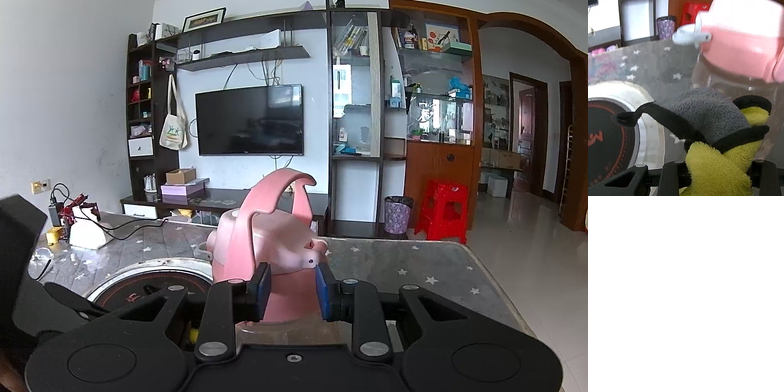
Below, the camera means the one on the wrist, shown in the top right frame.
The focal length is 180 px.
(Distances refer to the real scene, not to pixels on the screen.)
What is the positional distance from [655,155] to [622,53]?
1.197 ft

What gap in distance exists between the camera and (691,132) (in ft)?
0.354

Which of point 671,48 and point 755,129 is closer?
point 755,129

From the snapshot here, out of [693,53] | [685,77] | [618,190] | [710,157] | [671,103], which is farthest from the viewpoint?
[693,53]

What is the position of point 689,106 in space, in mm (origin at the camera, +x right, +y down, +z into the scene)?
(2, 5, 111)

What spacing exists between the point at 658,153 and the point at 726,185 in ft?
0.559

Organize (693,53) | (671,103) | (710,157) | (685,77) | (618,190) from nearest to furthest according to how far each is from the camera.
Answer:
1. (618,190)
2. (710,157)
3. (671,103)
4. (685,77)
5. (693,53)

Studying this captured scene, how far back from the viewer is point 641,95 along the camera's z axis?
1.118 feet

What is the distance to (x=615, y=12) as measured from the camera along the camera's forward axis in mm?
1888

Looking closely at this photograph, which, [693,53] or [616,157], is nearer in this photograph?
[616,157]

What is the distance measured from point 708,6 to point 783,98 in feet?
6.544

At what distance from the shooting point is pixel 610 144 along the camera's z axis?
9.99 inches

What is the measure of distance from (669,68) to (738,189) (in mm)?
360

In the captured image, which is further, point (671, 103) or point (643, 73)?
point (643, 73)

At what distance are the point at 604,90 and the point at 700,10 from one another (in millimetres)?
1910

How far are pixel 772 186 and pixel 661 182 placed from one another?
0.053m

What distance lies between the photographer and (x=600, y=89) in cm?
36.1

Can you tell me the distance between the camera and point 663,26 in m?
1.984

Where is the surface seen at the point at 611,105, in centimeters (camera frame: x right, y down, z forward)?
(-14.6, 1.2, 32.4)

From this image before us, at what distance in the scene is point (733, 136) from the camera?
99 millimetres

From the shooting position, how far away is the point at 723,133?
0.101m

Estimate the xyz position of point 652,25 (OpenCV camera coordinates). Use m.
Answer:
(-0.445, -0.904, 2.065)

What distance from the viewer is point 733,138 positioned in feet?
0.323
